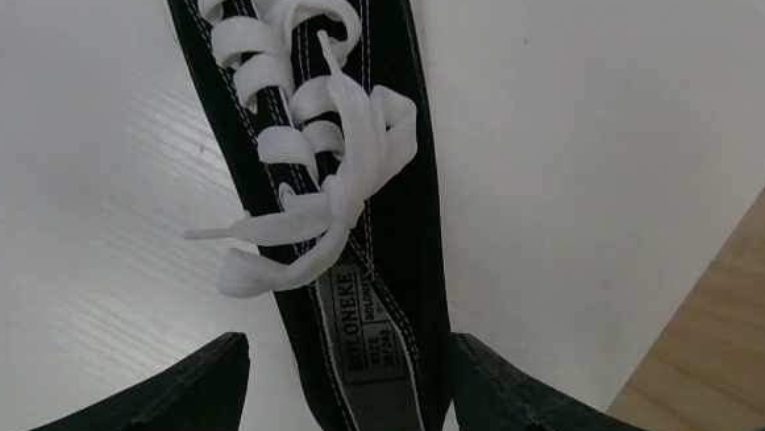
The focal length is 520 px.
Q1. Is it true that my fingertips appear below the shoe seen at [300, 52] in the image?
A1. Yes.

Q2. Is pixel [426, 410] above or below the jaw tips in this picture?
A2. Pixel [426, 410] appears below the jaw tips in the picture.

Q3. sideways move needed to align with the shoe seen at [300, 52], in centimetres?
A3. About 1.3 cm left.

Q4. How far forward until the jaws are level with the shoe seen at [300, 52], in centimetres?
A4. The shoe seen at [300, 52]: 6.5 cm.

